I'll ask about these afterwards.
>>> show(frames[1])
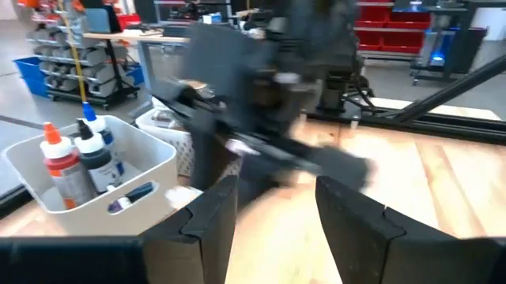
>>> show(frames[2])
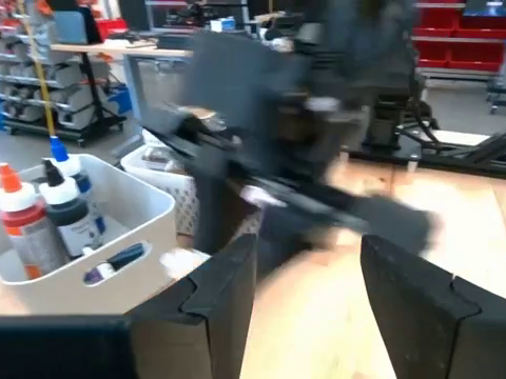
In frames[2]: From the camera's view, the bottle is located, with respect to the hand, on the left.
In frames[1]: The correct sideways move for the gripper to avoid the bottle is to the right.
